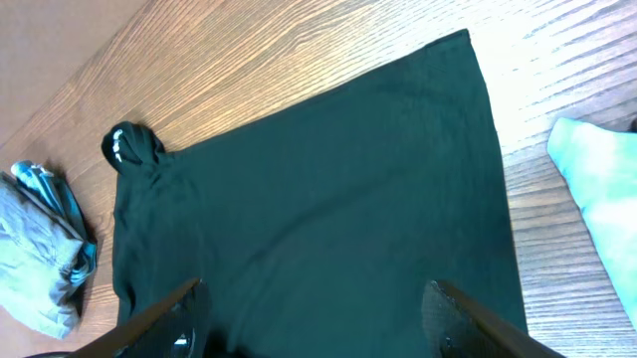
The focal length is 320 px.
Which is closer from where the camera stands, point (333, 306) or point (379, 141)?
point (379, 141)

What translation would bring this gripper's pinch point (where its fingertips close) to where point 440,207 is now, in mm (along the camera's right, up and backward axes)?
(111, 8, -192)

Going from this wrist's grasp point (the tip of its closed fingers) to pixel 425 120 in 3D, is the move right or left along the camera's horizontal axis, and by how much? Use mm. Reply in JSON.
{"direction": "right", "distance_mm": 98}

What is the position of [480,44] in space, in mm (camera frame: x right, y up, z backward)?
(133, 108, -258)

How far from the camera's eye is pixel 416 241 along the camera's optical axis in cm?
30.1

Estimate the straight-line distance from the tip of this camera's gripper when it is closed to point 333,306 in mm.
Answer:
281

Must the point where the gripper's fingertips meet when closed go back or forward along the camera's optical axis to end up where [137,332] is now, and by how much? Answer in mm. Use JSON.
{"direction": "back", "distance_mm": 34}

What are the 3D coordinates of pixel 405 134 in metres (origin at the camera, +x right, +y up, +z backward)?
(0.082, 0.039, -0.296)

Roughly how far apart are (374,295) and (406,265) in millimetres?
50

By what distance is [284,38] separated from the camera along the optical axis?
348mm

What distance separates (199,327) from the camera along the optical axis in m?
0.09

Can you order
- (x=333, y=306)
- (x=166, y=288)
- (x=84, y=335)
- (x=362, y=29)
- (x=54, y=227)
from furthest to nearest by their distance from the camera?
1. (x=84, y=335)
2. (x=54, y=227)
3. (x=166, y=288)
4. (x=333, y=306)
5. (x=362, y=29)

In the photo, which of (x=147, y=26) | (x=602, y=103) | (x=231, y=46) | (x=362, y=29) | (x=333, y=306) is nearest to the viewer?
(x=602, y=103)

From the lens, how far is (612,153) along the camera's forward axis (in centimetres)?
21.4

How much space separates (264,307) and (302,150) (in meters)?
0.21

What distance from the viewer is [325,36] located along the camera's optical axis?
324 mm

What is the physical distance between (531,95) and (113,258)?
0.64 m

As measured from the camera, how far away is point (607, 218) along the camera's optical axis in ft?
0.71

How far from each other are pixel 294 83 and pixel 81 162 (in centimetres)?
48.2

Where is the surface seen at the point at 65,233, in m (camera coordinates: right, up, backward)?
(-0.425, -0.094, -0.542)

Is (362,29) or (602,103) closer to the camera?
(602,103)

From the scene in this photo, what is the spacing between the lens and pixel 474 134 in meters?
0.27

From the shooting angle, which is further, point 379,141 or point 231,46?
point 231,46

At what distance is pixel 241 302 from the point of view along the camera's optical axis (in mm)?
423

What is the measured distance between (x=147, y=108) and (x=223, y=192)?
0.19m

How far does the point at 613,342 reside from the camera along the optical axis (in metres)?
0.24

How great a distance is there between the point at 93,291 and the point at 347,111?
626mm
